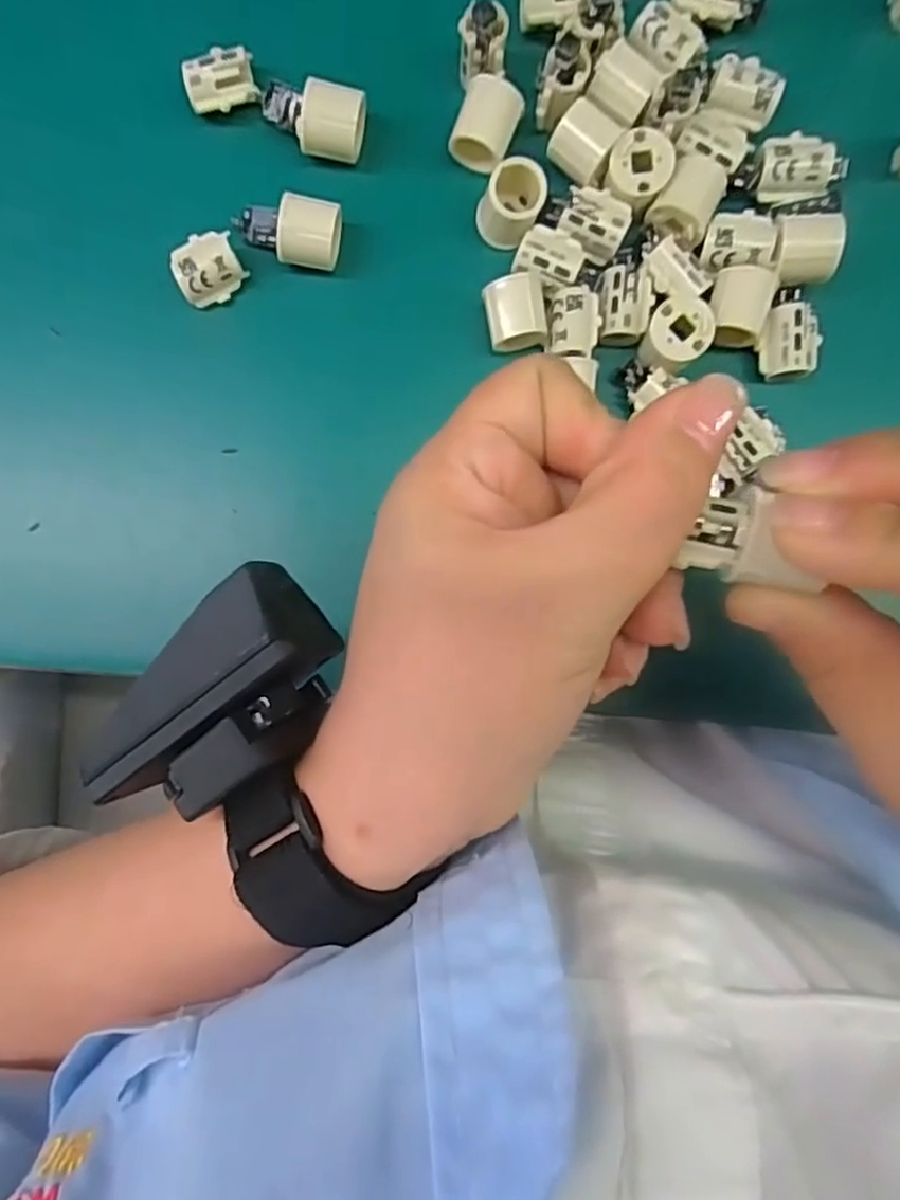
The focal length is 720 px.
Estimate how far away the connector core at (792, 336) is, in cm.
23.6
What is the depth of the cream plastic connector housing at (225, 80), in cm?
23.8
